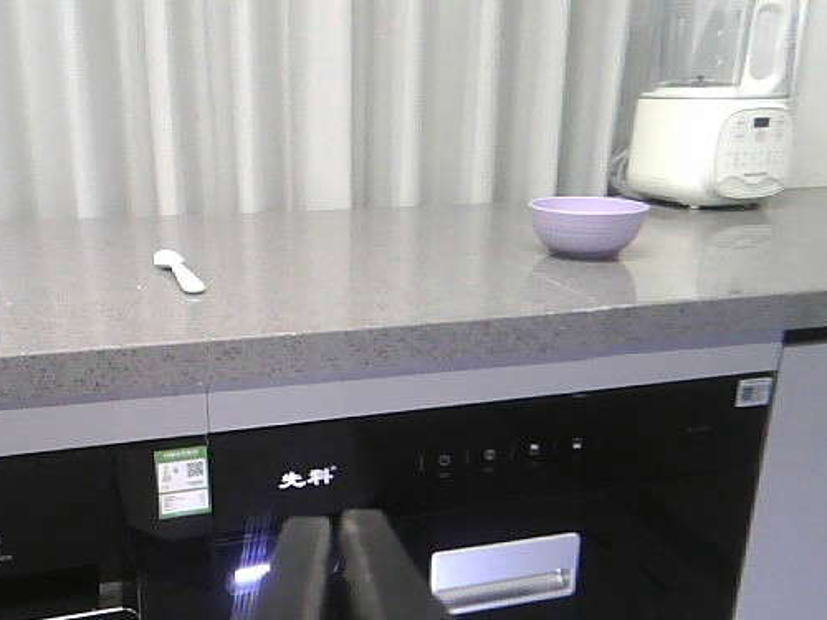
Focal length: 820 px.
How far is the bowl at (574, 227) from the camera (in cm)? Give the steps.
Real size ≈ 11.3 cm
Edges: (535, 227), (640, 227)
Size in the image = 640 - 535 = 105 px
Depth = focal length * real size / size in the image = 820 * 11.3 / 105 = 88.2 cm
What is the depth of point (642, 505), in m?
0.851
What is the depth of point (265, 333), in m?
0.683
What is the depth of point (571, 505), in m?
0.828
